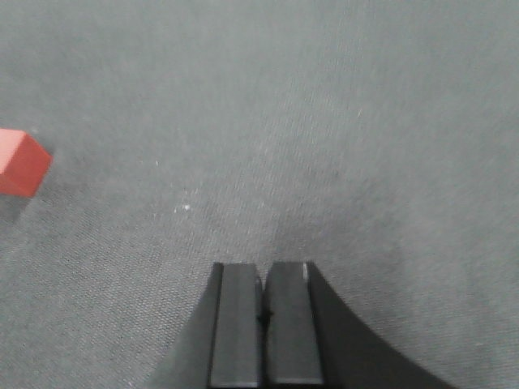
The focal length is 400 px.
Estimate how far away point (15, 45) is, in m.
0.37
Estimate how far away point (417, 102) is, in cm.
29.7
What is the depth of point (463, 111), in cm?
28.9
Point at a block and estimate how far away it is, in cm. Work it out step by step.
Position in the image: (23, 164)
Edge pixels: (26, 132), (26, 197)
Size in the image = 197 - 132 = 65 px
True size: about 4.6 cm
Distance = focal length * true size / size in the image = 400 * 4.6 / 65 = 28.3 cm
